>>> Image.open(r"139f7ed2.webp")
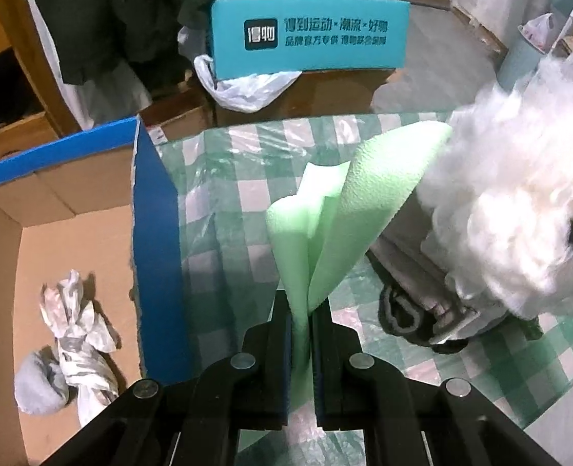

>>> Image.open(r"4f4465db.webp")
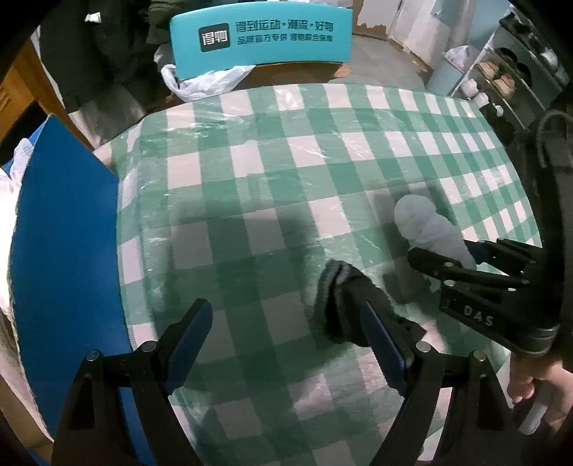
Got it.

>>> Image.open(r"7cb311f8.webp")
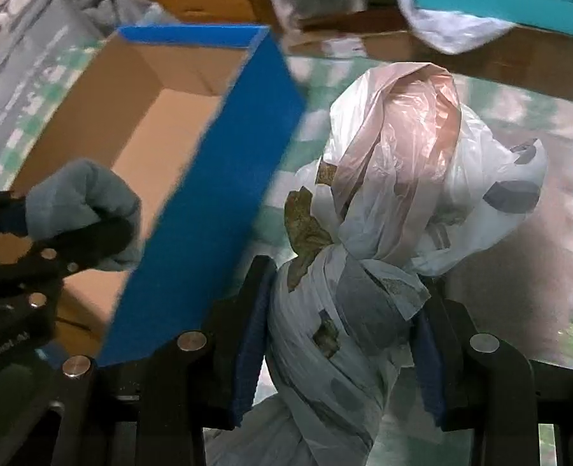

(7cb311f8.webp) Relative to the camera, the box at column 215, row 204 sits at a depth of twenty-nine centimetres.
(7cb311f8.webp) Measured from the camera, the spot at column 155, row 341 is twenty-seven centimetres away.
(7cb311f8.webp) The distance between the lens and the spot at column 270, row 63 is thirty centimetres.
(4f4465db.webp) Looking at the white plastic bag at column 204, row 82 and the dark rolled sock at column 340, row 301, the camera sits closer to the dark rolled sock.
